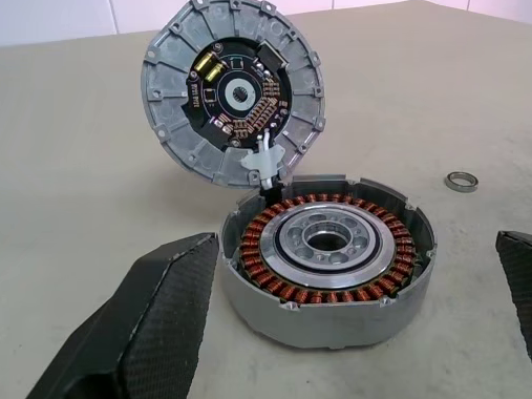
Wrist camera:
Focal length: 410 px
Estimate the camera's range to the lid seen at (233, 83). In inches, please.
6.2 inches.
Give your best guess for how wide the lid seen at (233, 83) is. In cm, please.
7.0 centimeters.
